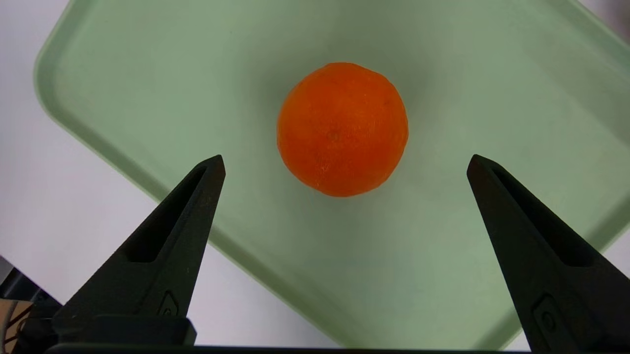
[request] How much jaw opening does the orange fruit require?
A) 11.0 centimeters
B) 6.8 centimeters
[reply] B)
[request] Let me know the depth of the orange fruit.
A) 23.5 centimeters
B) 15.3 centimeters
C) 9.9 centimeters
[reply] B)
